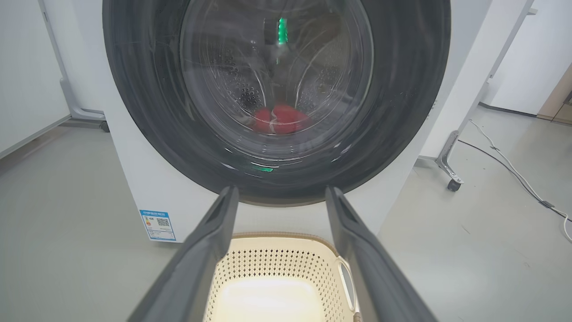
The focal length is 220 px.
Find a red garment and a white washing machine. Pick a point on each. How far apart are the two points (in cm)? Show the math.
Red garment: at (288, 121), depth: about 44.7 cm
White washing machine: at (265, 96), depth: about 42.5 cm
Offset in the image plane: about 6.4 cm
Depth offset = 44.7 - 42.5 = 2.2 cm
Straight-line distance = sqrt(offset in the image plane^2 + depth offset^2) = sqrt(6.4^2 + 2.2^2) = 6.8 cm
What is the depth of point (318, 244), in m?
0.46
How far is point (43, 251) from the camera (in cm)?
47.0
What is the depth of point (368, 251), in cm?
6.7
